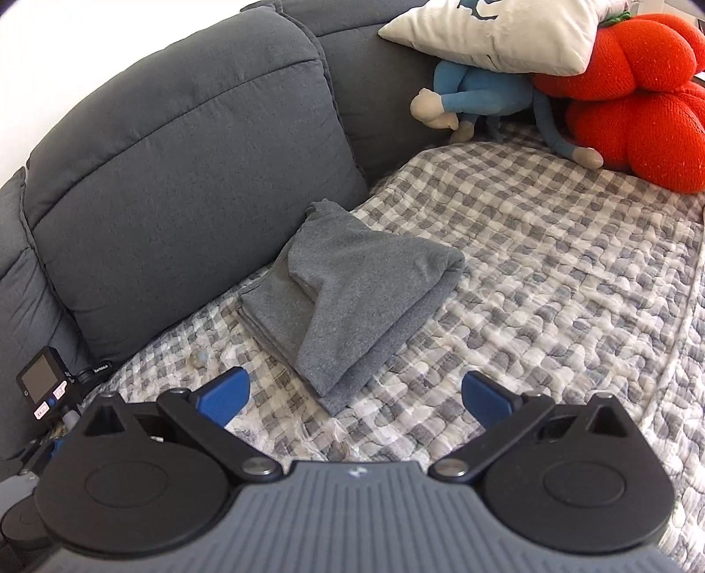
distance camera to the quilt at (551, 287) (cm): 26.4
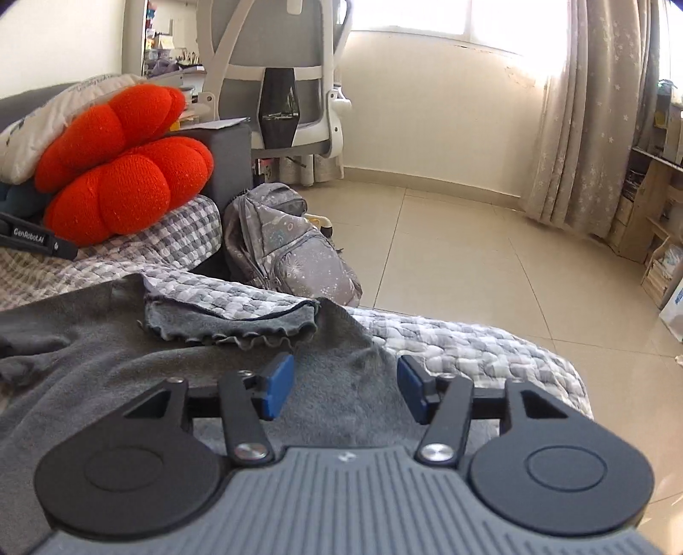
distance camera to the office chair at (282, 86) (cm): 78.5
